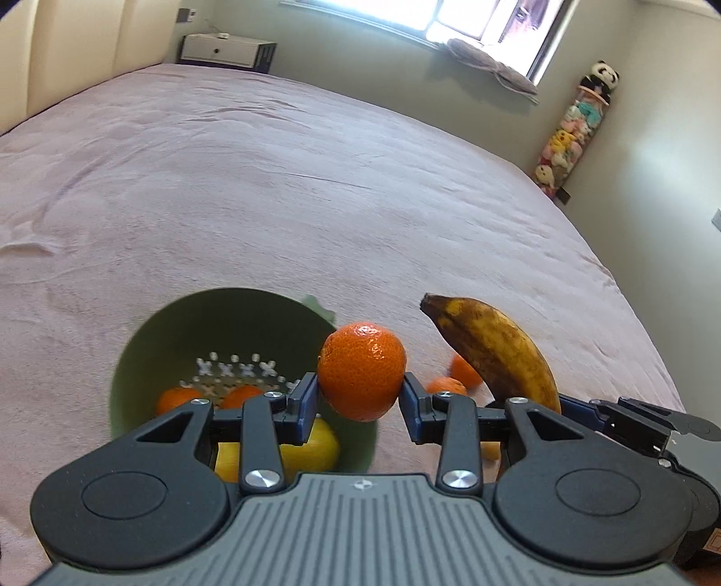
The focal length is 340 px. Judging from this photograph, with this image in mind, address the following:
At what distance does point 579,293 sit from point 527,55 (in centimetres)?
229.1

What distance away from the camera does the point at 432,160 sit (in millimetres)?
949

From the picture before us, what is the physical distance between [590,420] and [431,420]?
128 mm

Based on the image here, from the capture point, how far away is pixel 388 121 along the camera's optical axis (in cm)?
115.3

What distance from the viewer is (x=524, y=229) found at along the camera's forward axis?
0.83 meters

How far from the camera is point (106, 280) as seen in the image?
29.9 centimetres

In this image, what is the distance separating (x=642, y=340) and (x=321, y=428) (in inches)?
36.97

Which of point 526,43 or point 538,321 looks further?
point 526,43

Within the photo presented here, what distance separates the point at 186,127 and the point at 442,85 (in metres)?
1.80

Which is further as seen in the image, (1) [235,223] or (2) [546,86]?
(2) [546,86]

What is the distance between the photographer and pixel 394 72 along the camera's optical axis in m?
1.76

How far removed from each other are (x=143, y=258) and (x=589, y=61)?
2840 millimetres

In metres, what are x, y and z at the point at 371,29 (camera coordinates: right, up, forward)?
(0.055, 1.663, 1.567)

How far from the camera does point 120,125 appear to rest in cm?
55.6

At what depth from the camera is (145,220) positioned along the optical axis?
385 millimetres

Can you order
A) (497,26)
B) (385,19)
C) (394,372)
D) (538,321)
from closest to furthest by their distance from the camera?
(394,372)
(538,321)
(385,19)
(497,26)

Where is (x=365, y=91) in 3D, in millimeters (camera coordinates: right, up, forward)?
(19, 1329, 1839)

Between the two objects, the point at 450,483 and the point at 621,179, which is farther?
the point at 621,179

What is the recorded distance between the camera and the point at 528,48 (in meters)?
1.80

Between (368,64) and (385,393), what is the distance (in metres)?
2.19

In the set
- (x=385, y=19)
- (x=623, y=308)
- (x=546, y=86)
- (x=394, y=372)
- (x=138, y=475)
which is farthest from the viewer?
(x=546, y=86)

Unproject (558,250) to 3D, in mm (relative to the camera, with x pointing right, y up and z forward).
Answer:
(567, 149, 849)

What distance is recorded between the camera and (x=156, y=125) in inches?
23.51
